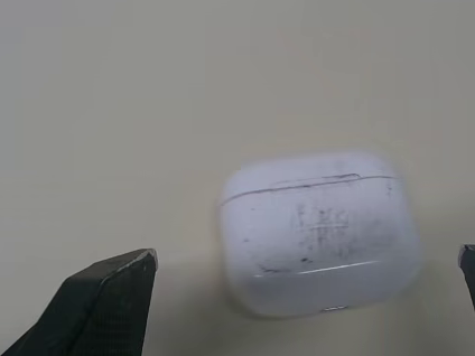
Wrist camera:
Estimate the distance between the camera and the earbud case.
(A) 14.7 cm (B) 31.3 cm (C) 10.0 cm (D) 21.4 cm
C
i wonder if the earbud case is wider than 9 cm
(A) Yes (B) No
B
